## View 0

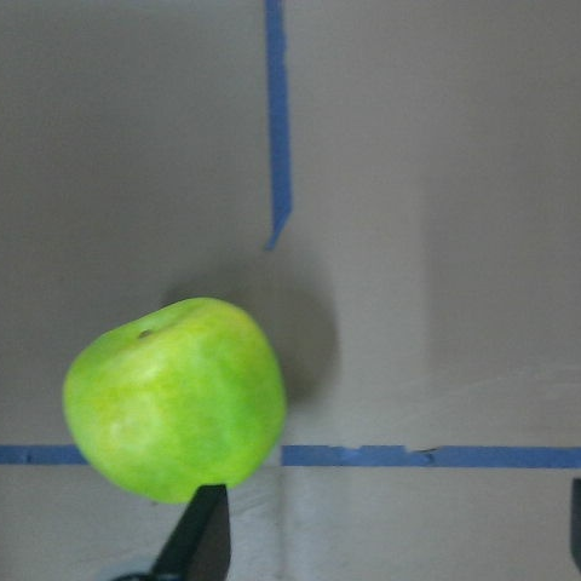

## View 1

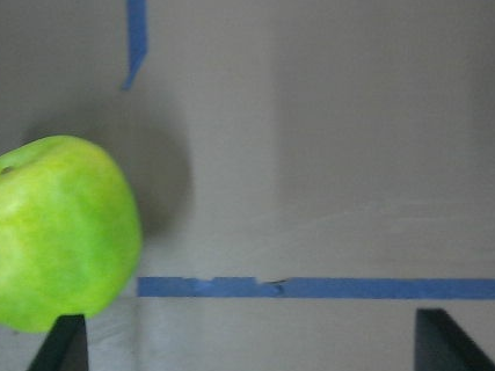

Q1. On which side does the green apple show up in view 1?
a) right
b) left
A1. b) left

